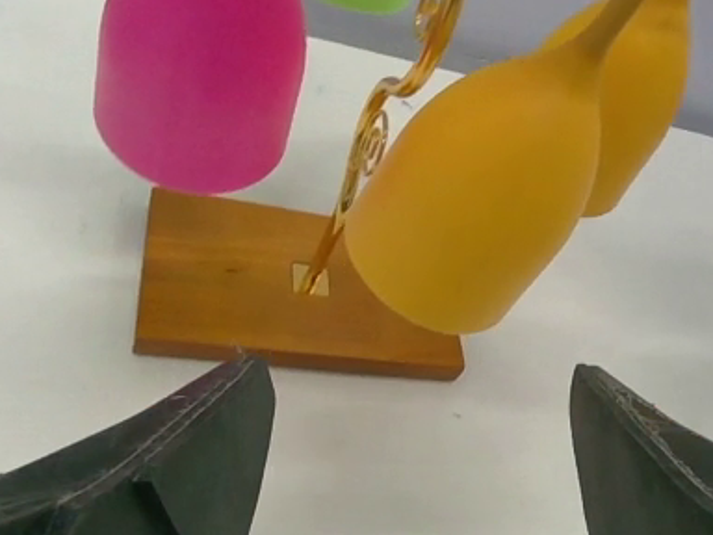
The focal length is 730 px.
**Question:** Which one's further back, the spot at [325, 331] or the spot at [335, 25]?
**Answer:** the spot at [335, 25]

